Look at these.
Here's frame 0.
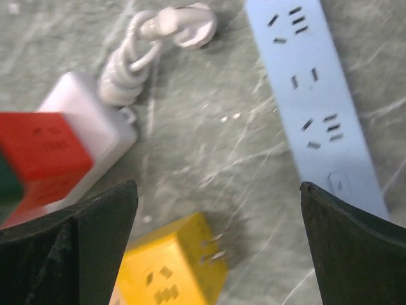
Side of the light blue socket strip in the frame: right.
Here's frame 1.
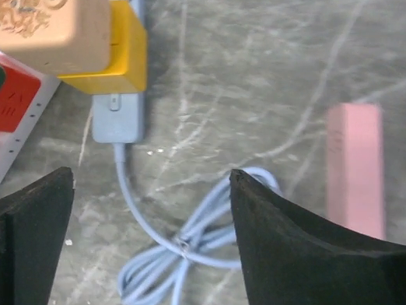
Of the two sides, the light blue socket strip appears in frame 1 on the left.
